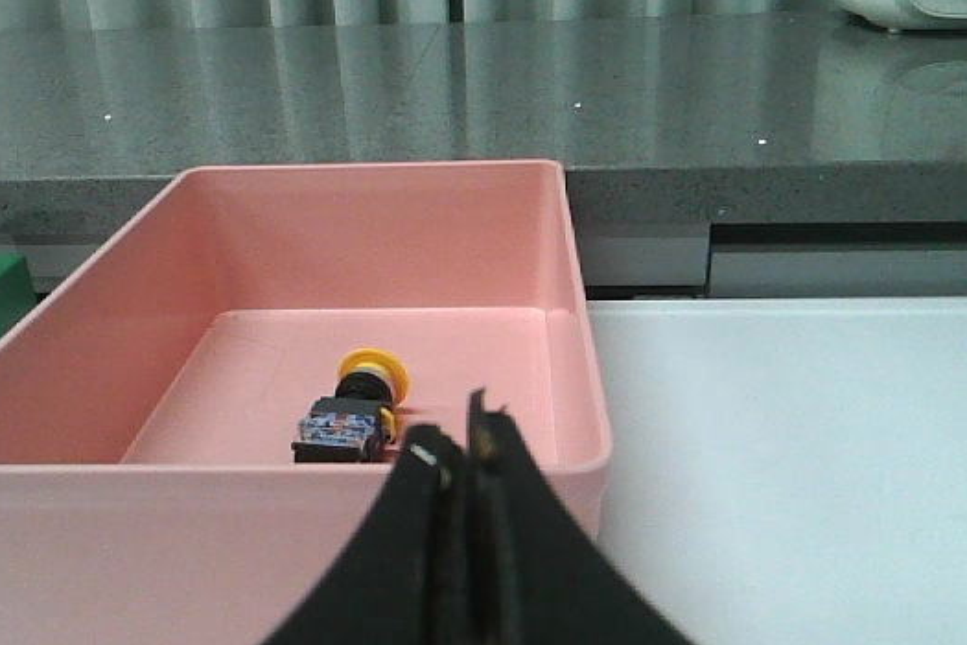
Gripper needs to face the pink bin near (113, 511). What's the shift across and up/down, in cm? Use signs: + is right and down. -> [-11.1, 11.3]
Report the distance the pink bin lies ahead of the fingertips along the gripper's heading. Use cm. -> 14.6
